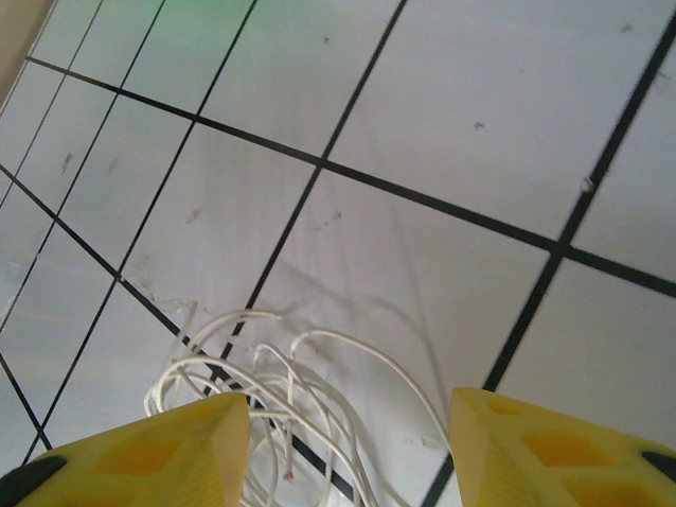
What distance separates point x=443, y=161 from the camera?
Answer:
It's roughly 15.1 cm from the lens.
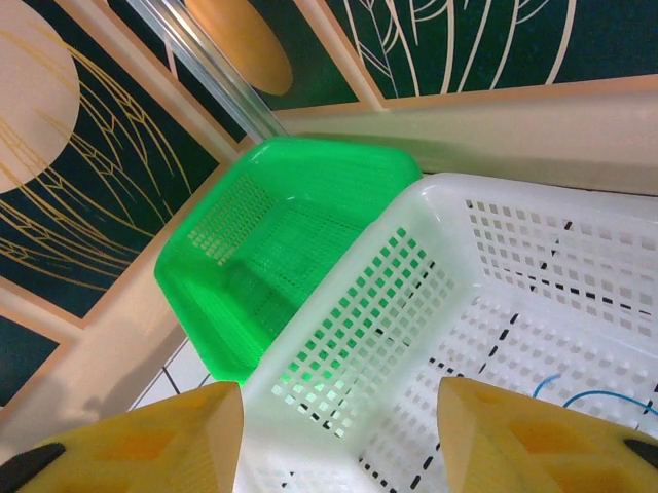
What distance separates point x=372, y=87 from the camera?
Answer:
It's roughly 43.1 cm from the lens.
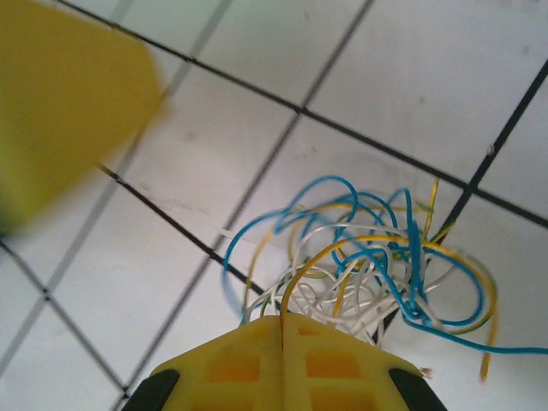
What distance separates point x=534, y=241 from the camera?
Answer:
It's roughly 14.5 cm from the lens.
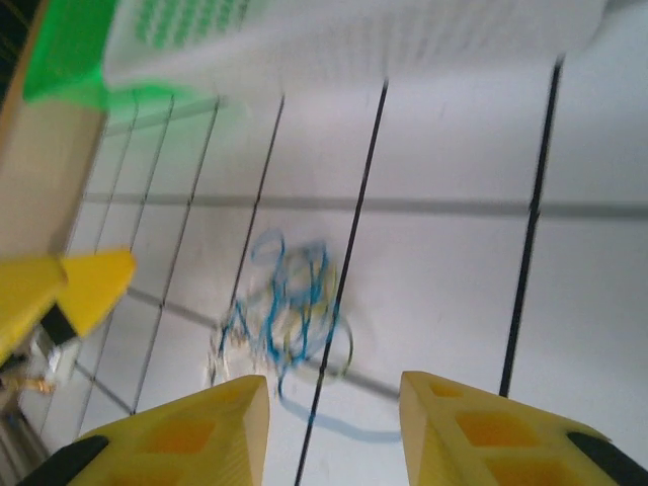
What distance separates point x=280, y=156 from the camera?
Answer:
It's roughly 30.8 cm from the lens.
